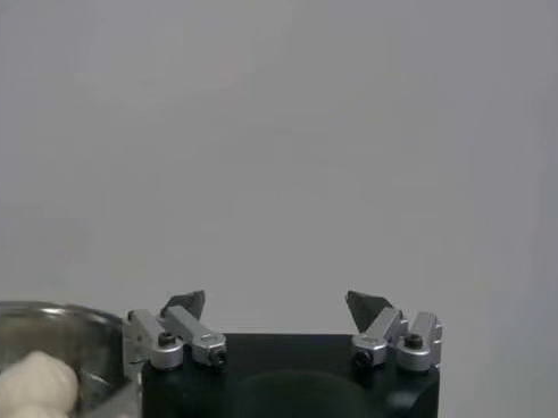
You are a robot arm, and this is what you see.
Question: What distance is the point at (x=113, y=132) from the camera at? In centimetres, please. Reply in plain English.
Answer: Maybe 62.4 centimetres.

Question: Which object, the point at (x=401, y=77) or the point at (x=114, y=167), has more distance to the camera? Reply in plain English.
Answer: That's the point at (x=114, y=167).

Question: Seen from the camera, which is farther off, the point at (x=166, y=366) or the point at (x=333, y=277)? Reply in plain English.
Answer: My answer is the point at (x=333, y=277).

